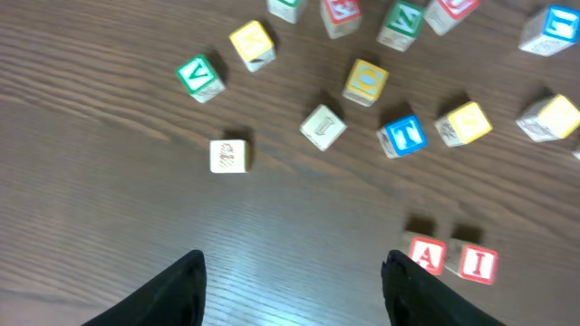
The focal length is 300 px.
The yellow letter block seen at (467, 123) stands 1.2 inches high.
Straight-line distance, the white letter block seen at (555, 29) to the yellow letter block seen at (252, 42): 11.0 inches.
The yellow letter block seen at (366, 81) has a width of 1.2 inches.
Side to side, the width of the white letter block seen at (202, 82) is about 1.2 inches.
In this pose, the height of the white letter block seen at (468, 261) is 1.2 inches.
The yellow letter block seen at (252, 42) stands 1.2 inches high.
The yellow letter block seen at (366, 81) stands 1.2 inches high.
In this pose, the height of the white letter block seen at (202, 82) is 1.2 inches.
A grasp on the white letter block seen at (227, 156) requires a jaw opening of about 1.4 inches.
